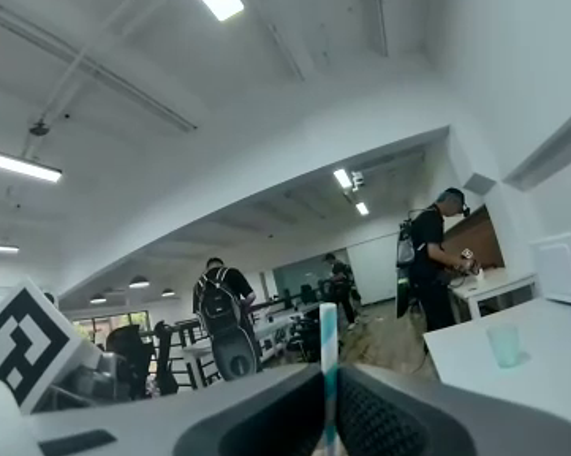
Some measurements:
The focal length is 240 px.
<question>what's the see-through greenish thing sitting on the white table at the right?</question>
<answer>a cup</answer>
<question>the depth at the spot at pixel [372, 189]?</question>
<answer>Approx. 15.9 feet.</answer>
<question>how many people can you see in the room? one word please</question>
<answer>three</answer>
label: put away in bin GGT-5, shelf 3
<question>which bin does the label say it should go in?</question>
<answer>bin GGT-5</answer>
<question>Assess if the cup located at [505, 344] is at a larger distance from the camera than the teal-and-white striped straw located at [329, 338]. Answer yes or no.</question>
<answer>Yes.</answer>
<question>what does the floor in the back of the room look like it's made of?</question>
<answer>wood or wood-look boards</answer>
